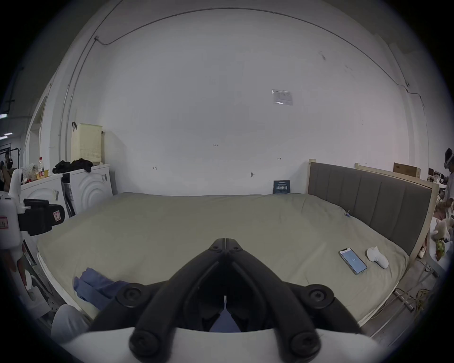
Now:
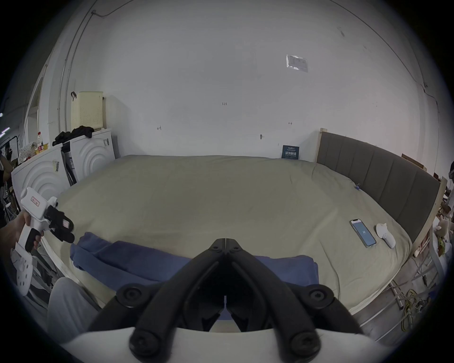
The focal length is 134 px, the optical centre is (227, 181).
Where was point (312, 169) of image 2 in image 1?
[302, 202]
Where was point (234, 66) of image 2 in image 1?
[223, 107]
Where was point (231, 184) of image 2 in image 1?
[222, 226]
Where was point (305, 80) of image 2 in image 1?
[291, 114]
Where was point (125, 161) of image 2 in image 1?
[122, 198]
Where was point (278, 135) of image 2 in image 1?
[267, 171]
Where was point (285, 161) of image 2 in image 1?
[277, 196]
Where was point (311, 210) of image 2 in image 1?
[298, 246]
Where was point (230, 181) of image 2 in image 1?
[221, 223]
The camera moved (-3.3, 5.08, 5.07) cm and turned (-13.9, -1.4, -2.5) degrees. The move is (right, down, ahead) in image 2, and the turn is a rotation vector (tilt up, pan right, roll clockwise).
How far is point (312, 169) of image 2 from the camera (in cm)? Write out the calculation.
Same point in image 1: (302, 202)
Lens distortion: too large to triangulate
Depth ≈ 88.0 cm
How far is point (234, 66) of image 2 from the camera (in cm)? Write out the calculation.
Same point in image 1: (223, 107)
Lens distortion: too large to triangulate
Depth ≈ 89.2 cm
